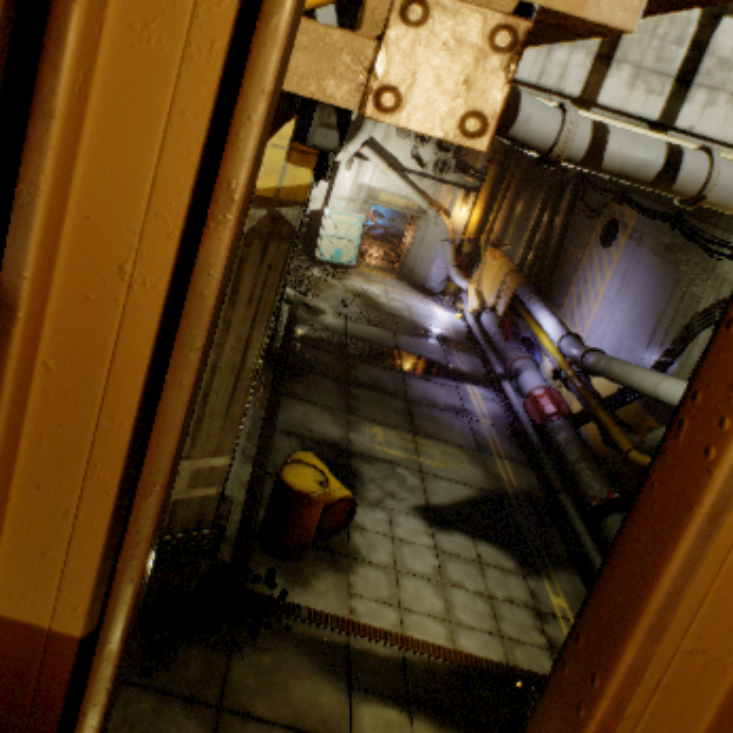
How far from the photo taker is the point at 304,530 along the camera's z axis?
1029cm

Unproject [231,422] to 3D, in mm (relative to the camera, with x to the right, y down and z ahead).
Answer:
(-1651, 615, 8311)

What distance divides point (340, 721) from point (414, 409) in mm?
8513

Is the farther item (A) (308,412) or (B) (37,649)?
(A) (308,412)

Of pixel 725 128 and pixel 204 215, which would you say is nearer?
pixel 204 215

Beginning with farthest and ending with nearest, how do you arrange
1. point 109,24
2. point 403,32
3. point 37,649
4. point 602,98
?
1. point 602,98
2. point 37,649
3. point 403,32
4. point 109,24

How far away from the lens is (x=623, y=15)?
2.07 meters

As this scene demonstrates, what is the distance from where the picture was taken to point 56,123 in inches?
53.4

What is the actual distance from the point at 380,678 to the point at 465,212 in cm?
1866

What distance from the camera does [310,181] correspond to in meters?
7.17

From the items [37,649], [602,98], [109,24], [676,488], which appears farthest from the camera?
[602,98]

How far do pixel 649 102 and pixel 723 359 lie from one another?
6.08 m

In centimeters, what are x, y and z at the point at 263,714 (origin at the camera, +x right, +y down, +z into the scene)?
(-119, 374, 826)

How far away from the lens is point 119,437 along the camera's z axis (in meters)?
1.87

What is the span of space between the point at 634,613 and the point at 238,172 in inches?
59.8

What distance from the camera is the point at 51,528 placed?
1985mm

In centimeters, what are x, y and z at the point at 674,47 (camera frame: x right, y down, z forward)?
(309, -323, 666)

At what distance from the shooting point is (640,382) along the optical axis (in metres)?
13.4

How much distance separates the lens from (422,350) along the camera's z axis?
65.8 ft

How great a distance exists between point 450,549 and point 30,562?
10618 mm

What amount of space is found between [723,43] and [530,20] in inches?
235

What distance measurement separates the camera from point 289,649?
915cm

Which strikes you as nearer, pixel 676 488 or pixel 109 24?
pixel 109 24
